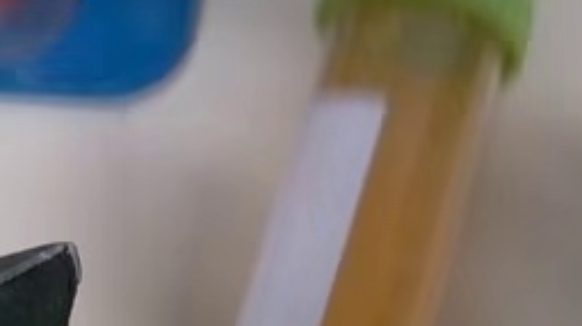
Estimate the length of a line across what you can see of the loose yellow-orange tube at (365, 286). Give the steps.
True size ≈ 2.6 cm
Edges: (259, 256), (437, 306)
Apparent size = √((437 − 259)² + (306 − 256)²) = 185 px
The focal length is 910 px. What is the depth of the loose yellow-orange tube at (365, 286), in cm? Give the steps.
Distance from the camera = focal length × true size ÷ apparent size = 910 × 2.6 ÷ 185 = 12.8 cm
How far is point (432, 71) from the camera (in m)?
0.129
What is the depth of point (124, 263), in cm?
15.1
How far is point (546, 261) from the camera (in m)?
0.141
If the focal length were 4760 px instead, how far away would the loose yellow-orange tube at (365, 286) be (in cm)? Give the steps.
Distance from the camera = focal length × true size ÷ apparent size = 4760 × 2.6 ÷ 185 = 66.9 cm
